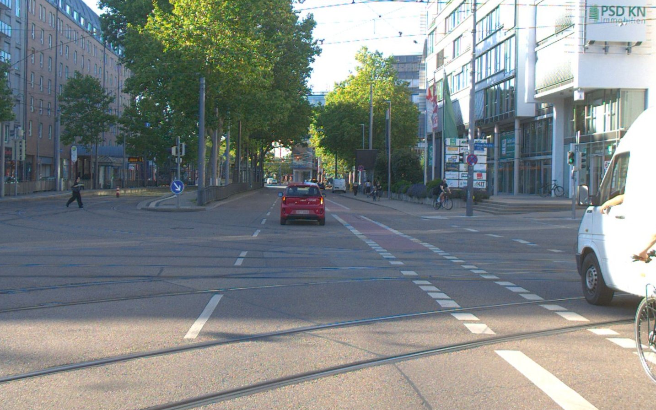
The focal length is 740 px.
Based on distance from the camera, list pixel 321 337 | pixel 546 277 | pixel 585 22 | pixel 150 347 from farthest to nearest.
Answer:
pixel 585 22, pixel 546 277, pixel 321 337, pixel 150 347

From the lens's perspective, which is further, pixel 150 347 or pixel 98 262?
pixel 98 262

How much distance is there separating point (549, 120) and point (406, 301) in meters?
49.3

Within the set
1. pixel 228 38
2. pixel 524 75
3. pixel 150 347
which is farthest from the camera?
pixel 524 75

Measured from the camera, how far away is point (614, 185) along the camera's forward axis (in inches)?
376

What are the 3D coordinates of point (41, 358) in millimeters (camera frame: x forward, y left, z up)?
(6341, 2470, -1260)

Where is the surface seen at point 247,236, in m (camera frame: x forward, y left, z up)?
(20.91, 2.28, -0.84)

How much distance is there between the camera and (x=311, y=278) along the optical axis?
12036mm

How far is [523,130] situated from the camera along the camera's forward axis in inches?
2435

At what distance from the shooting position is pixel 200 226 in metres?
24.8

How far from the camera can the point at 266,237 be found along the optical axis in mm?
20313

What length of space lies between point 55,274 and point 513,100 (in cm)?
5125

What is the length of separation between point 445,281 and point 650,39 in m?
38.2

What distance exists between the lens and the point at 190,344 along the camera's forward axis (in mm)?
7178

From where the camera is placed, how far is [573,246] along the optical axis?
1970 centimetres

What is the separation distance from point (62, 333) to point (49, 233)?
13793mm

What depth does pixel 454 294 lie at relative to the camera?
10.7 m

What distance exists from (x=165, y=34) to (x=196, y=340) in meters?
35.9

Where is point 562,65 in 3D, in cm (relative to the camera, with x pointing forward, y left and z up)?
(4794, -1514, 859)

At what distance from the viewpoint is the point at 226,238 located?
1993cm

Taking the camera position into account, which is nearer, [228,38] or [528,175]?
[228,38]

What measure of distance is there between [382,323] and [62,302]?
13.3 ft

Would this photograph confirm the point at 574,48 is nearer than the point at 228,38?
No
